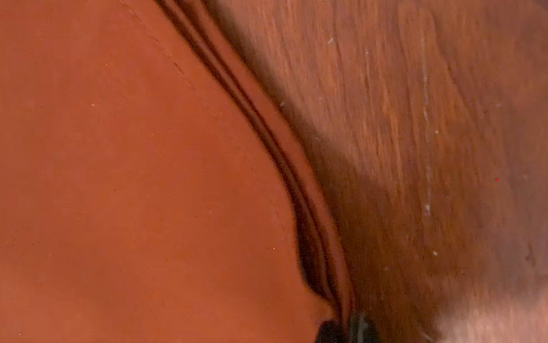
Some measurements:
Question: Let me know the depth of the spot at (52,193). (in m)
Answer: 0.128m

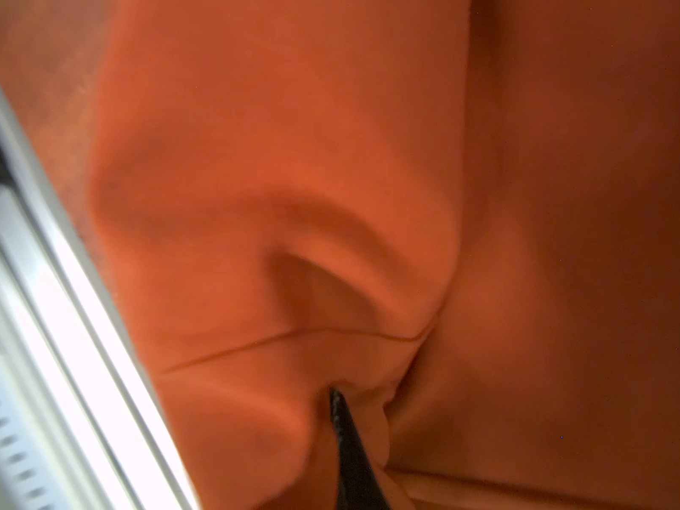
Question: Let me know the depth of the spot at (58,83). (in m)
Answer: 0.114m

